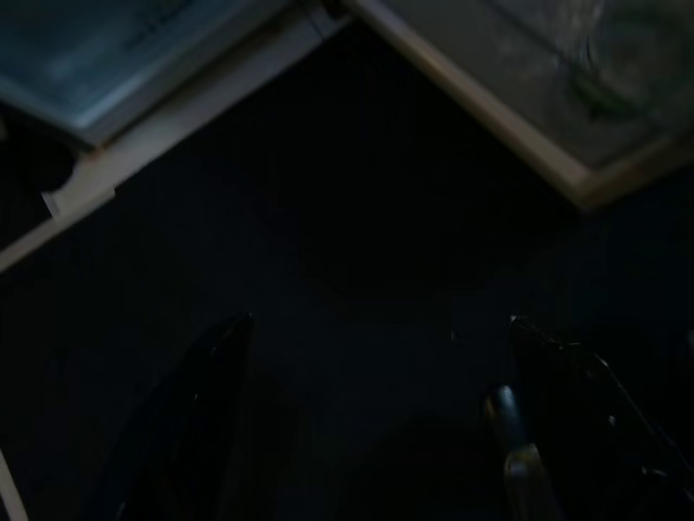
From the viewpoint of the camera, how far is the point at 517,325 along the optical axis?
10.0cm

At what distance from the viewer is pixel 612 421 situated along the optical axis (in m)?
0.073

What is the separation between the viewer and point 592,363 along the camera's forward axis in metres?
0.086

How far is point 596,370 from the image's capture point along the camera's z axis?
83mm
